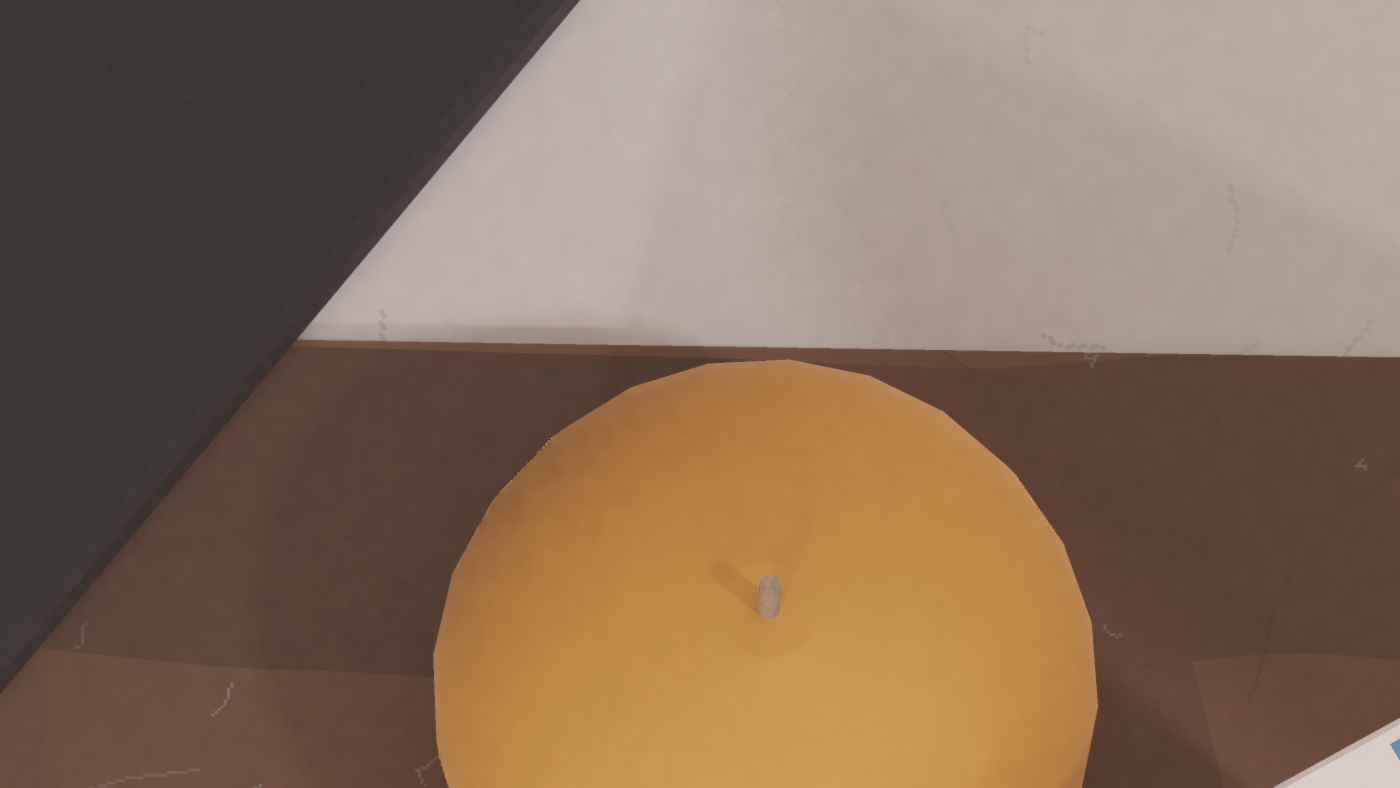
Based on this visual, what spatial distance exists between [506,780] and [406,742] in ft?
0.202

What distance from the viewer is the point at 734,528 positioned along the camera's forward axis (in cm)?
68.6

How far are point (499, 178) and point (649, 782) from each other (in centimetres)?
12.2

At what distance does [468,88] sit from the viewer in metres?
0.769

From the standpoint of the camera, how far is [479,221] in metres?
0.775

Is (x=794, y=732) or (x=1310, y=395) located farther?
(x=1310, y=395)

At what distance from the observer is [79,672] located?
2.478 ft

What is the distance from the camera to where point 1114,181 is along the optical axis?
77.7cm

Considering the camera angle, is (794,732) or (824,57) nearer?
(794,732)

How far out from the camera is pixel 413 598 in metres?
0.758

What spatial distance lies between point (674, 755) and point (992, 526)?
4.8cm

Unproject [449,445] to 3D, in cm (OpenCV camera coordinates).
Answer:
(-3.2, 0.7, 76.5)

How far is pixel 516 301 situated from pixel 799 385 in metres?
0.078

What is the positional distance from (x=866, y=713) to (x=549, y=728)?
0.037 m

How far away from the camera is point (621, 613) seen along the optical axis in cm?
68.4

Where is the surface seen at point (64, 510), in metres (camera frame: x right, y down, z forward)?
(-0.080, 0.015, 0.751)

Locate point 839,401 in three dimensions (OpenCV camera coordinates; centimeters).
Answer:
(1.6, 0.1, 70.1)

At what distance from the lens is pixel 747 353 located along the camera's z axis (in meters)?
0.768

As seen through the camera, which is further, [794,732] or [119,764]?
[119,764]

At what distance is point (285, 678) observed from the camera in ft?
2.477

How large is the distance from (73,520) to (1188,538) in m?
0.142
